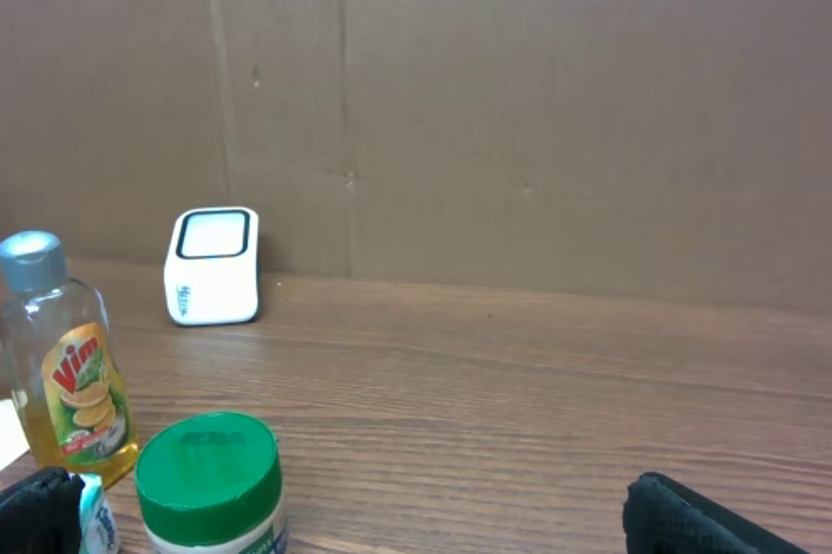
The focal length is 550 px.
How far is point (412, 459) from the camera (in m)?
0.369
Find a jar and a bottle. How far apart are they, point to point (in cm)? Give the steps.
Jar: at (210, 471), depth ≈ 24.6 cm
Bottle: at (67, 390), depth ≈ 31.1 cm
Gap in the image plane ≈ 10.4 cm
Depth gap = 31.1 - 24.6 = 6.5 cm
Total distance = sqrt(gap in the image plane^2 + depth gap^2) = sqrt(10.4^2 + 6.5^2) = 12.3 cm
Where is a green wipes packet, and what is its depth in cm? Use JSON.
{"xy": [97, 553], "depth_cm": 28.1}
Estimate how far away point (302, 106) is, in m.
0.588
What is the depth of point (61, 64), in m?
0.637
